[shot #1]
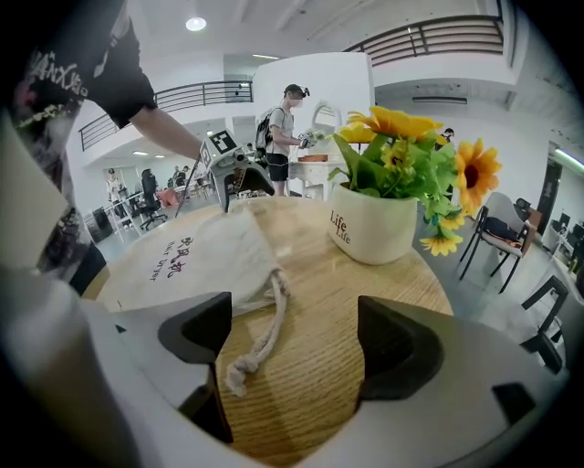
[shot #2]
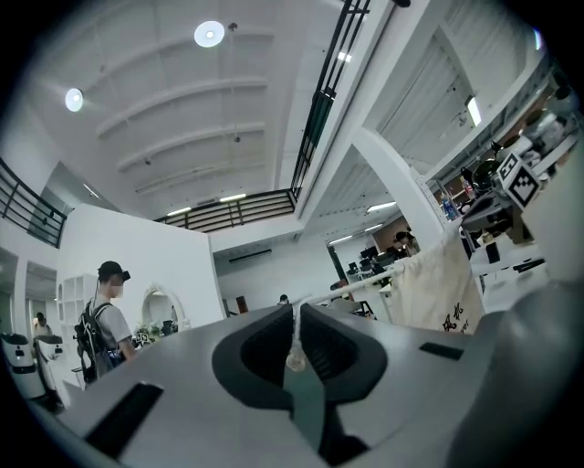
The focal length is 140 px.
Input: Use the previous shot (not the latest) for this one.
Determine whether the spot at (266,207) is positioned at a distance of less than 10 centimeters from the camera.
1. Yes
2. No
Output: 2
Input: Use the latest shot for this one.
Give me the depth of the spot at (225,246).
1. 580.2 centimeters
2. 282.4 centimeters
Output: 2
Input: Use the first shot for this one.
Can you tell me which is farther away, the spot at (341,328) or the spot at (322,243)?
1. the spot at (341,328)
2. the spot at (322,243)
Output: 2
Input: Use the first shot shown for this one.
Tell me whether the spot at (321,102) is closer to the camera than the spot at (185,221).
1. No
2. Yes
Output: 1
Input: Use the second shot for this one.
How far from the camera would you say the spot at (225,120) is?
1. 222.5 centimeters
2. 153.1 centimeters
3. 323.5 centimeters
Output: 3
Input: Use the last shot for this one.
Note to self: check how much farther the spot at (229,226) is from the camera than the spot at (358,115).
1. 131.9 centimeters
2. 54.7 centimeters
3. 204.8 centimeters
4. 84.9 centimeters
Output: 3
